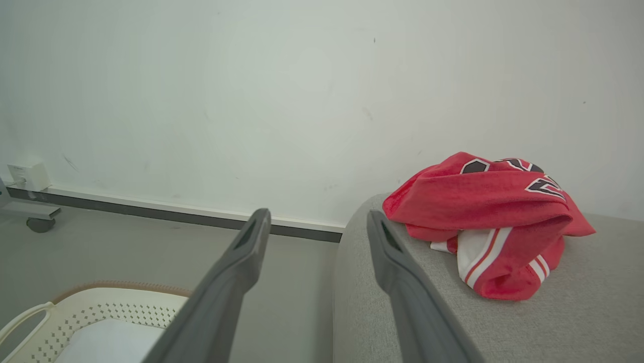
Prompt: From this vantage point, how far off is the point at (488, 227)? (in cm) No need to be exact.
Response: 24

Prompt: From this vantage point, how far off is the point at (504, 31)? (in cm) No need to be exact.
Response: 51

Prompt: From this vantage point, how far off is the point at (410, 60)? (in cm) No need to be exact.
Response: 56

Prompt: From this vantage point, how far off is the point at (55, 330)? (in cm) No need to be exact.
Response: 39

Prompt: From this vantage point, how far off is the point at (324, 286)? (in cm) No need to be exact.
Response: 69

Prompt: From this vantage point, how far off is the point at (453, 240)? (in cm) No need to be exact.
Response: 30

